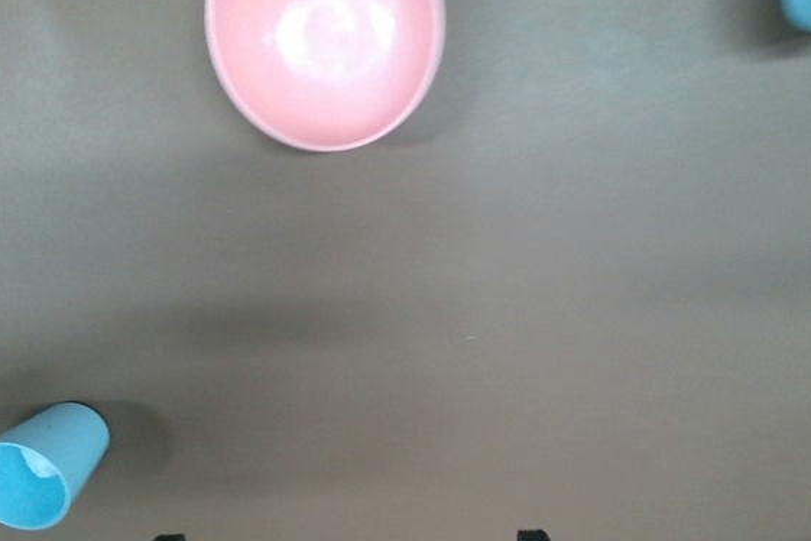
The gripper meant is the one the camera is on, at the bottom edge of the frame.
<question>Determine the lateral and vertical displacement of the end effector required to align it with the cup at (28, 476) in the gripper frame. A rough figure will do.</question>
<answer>0.28 m to the left and 0.09 m down</answer>
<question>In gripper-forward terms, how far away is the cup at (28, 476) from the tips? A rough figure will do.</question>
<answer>0.28 m</answer>
